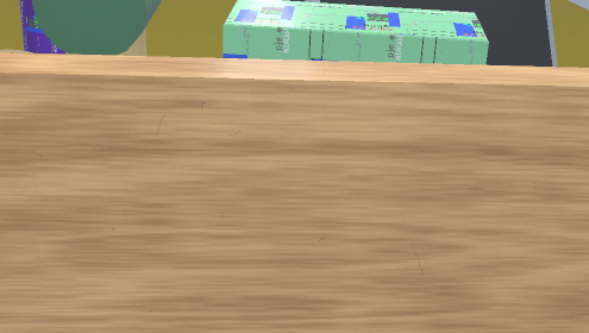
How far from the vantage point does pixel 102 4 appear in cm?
80.5

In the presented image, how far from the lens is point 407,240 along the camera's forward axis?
29.5 centimetres

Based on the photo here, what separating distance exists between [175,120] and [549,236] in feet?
0.455

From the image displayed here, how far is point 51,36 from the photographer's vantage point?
82.0cm

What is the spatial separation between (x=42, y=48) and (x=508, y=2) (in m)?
0.538

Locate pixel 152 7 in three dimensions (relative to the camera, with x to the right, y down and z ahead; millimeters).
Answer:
(-145, -163, 853)

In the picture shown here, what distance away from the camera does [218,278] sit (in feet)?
0.978

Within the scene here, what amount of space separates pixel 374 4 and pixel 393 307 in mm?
456

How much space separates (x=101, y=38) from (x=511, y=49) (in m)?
0.408

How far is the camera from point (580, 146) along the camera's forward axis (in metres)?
0.282

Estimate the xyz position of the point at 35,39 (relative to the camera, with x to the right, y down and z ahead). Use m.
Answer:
(-0.304, -0.149, 0.982)

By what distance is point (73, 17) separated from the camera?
2.661 ft

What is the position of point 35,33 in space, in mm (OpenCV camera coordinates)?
(-303, -155, 979)

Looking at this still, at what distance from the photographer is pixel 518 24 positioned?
83.3cm

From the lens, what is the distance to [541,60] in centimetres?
85.8

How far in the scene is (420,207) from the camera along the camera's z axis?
0.950 ft

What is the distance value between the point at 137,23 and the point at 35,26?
0.726ft
